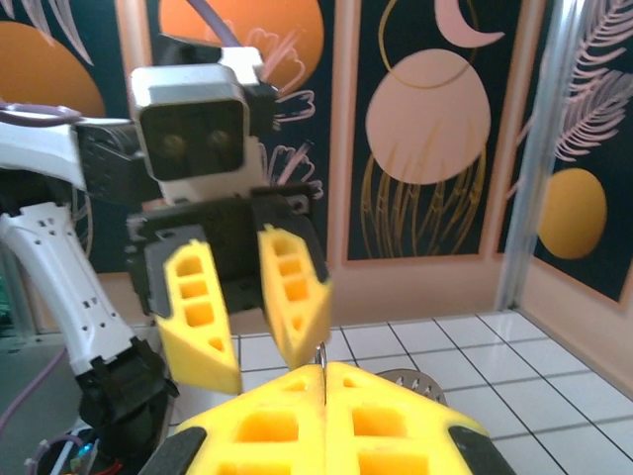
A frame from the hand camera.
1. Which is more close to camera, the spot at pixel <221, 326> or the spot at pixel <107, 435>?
spot at pixel <221, 326>
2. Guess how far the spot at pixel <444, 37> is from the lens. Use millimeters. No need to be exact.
702
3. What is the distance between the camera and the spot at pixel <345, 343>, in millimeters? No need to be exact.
736
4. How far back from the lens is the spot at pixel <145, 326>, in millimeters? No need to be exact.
771
